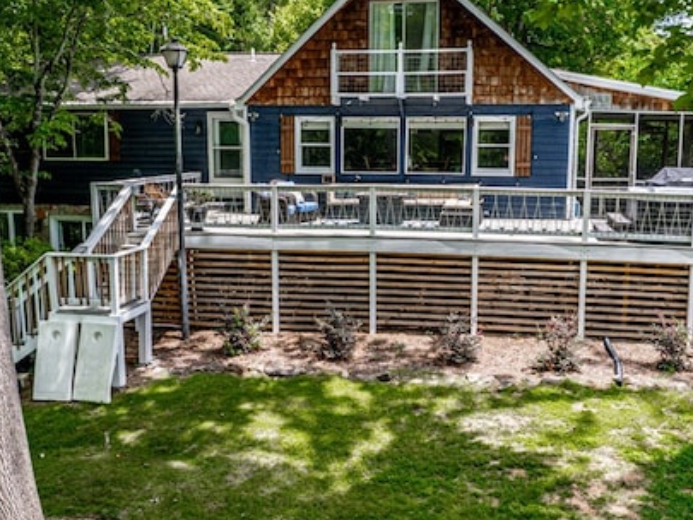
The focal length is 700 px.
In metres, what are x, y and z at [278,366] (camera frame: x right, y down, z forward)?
(-0.97, 1.53, 10.01)

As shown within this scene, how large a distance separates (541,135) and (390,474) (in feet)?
29.8

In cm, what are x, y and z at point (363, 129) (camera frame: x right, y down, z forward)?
(38, -281, 1495)

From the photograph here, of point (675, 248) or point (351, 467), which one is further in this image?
point (675, 248)

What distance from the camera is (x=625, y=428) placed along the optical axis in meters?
7.62

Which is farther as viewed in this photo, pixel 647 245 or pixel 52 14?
pixel 52 14

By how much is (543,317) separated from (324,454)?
16.4 ft

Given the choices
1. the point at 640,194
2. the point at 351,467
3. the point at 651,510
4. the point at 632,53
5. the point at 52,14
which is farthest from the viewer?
the point at 632,53

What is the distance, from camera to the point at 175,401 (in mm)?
8900

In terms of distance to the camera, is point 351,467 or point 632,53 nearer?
point 351,467

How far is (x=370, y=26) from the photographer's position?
1456 centimetres

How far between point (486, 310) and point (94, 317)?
578cm

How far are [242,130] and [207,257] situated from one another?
14.9 feet

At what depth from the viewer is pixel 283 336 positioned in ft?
37.5

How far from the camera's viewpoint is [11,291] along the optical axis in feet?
31.8

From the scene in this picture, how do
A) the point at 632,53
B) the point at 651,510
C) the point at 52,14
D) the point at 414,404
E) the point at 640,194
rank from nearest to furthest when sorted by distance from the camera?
the point at 651,510 → the point at 414,404 → the point at 640,194 → the point at 52,14 → the point at 632,53

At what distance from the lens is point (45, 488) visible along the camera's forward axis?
669 centimetres

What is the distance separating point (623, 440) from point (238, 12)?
30.7 metres

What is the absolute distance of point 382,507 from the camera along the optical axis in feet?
20.3

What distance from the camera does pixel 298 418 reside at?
8260 mm

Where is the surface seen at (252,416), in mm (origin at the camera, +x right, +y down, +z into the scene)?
(-1108, 1859, 8350)

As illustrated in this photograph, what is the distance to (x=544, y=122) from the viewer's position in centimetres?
1375

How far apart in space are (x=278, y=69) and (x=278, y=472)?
9953 millimetres
